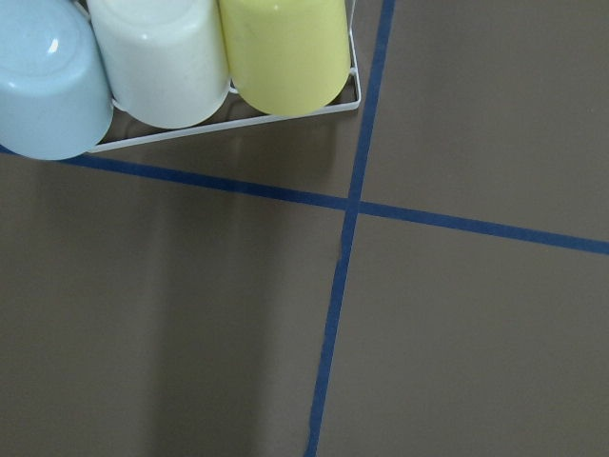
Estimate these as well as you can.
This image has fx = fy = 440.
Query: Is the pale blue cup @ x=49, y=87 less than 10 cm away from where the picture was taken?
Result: No
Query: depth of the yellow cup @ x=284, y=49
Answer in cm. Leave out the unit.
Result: 22.0
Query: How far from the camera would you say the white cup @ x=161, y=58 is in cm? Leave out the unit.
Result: 21.0
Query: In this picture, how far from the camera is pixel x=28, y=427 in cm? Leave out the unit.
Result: 36.2
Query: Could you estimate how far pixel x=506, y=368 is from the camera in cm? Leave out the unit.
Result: 35.0
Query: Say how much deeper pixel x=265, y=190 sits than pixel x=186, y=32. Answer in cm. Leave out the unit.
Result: 15.3
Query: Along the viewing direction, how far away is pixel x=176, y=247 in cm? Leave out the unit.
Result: 35.8
